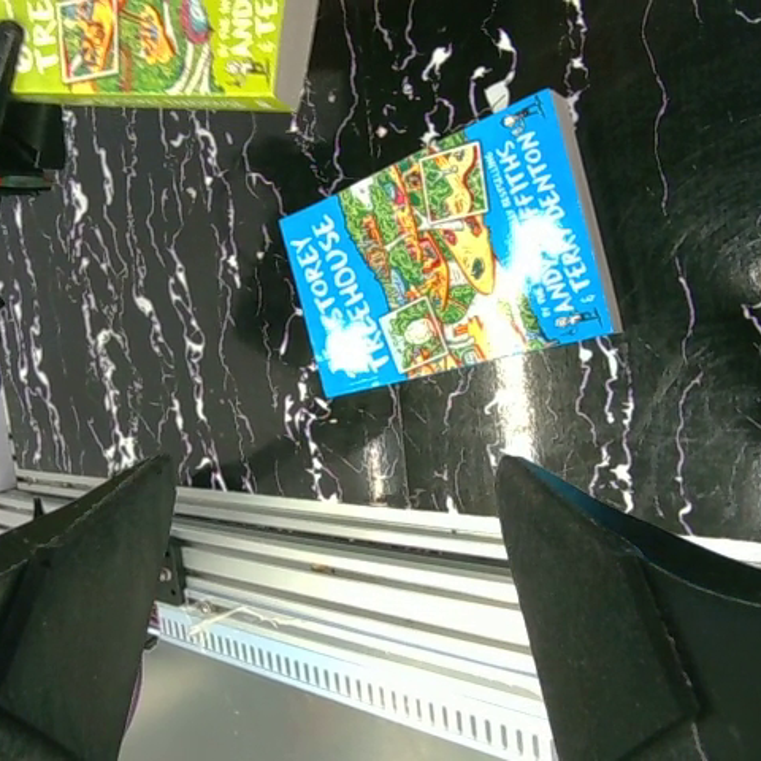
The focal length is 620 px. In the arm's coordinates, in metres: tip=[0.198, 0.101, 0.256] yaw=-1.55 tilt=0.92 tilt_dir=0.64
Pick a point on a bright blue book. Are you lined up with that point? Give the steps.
Bright blue book: at (458, 257)
Spot straight below the gripper: (608, 362)
Offset right in the image: about -0.080 m
Offset up in the image: about 0.059 m
Image right, in the arm's axes = (cos(yaw), sin(yaw)) = (cos(-1.55), sin(-1.55)) = (0.021, -1.000)
Image up, in the arm's axes = (-sin(yaw), cos(yaw)) = (1.000, 0.021)
Move = offset right * image right + offset up * image up = -0.080 * (0.021, -1.000) + 0.059 * (1.000, 0.021) = (0.057, 0.081) m
Target = tip + move = (0.198, 0.101) + (0.057, 0.081) = (0.255, 0.182) m
Distance to move = sqrt(0.057^2 + 0.081^2) = 0.099 m
Lined up (within 0.02 m)? 0.099 >= 0.02, so no
